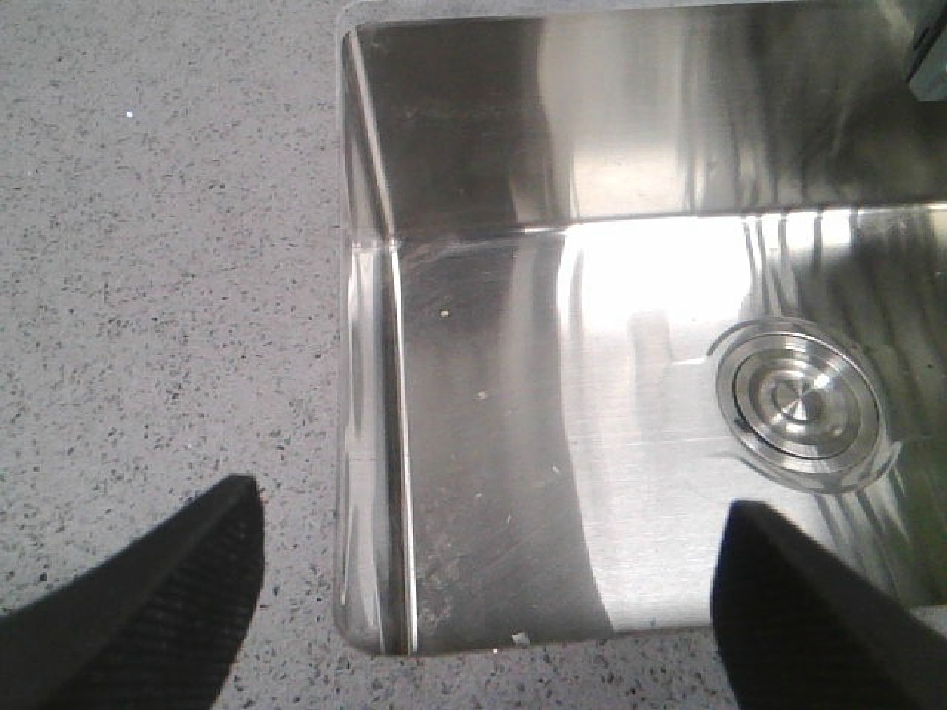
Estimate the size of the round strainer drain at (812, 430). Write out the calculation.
Real size: about 12.5 cm
Opposite edges: (766, 324), (838, 490)
Apparent size = sqrt((838 - 766)^2 + (490 - 324)^2) = 181 px
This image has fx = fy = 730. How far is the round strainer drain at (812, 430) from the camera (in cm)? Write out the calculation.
Distance from the camera = focal length * real size / apparent size = 730 * 12.5 / 181 = 50.4 cm
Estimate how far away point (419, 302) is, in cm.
53.3
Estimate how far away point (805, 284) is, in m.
0.557
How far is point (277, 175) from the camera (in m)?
0.343
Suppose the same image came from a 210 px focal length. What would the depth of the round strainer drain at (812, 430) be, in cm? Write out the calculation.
Distance from the camera = focal length * real size / apparent size = 210 * 12.5 / 181 = 14.5 cm
